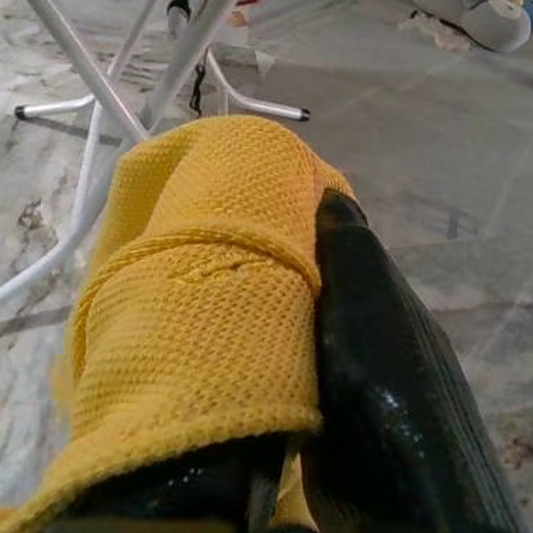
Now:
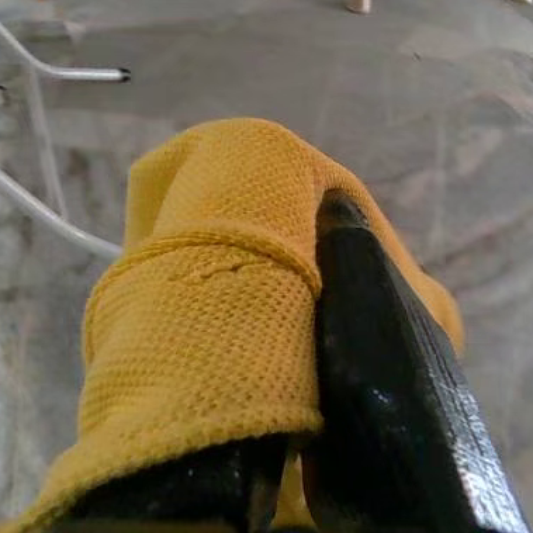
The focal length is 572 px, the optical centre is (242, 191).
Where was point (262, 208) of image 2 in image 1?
moved
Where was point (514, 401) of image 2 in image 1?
out of view
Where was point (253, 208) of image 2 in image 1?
moved
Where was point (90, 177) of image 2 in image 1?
hidden
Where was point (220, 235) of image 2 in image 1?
moved
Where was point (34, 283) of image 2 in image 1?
hidden
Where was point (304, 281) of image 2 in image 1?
on the gripper
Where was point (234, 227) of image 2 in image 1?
moved
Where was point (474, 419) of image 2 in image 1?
on the gripper
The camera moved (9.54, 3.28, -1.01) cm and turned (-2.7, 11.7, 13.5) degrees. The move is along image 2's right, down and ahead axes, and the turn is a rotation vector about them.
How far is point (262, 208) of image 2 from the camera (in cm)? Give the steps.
In image 1: it moved, so can't triangulate
Depth ≈ 7.3 cm
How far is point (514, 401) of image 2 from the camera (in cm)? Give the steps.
In image 1: out of view, so can't triangulate
Depth ≈ 91.5 cm
